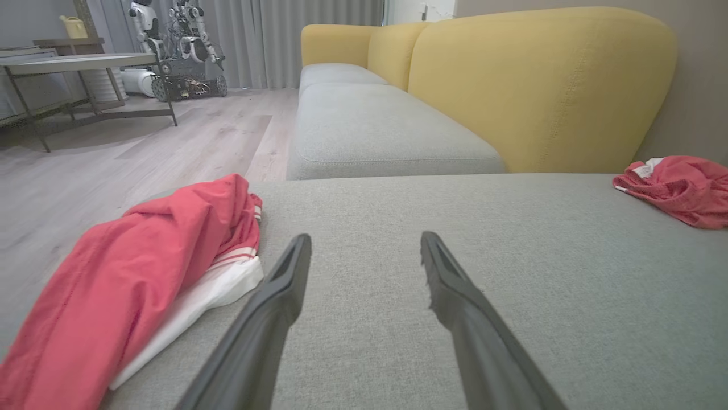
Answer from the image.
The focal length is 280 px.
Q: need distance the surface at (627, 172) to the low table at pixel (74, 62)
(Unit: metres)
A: 2.266 metres.
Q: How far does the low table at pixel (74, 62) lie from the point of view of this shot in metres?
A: 1.341 metres.
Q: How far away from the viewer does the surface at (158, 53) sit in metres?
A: 2.696 metres.
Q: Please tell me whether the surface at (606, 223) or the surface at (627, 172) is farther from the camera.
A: The surface at (627, 172).
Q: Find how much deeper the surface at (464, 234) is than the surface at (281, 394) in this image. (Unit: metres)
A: 0.145 metres.
